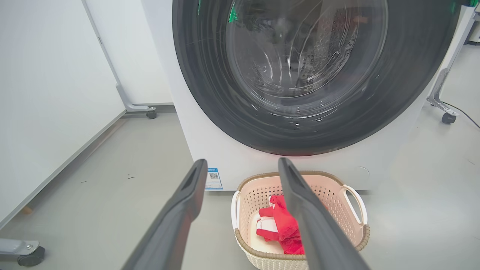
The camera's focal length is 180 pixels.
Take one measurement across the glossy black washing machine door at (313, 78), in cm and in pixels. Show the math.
Actual size ≈ 44.6 cm
Edges: (184, 78), (431, 78)
Size in the image = 431 − 184 = 247 px
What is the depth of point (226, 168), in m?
0.554
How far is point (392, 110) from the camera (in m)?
0.344
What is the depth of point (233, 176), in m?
0.572
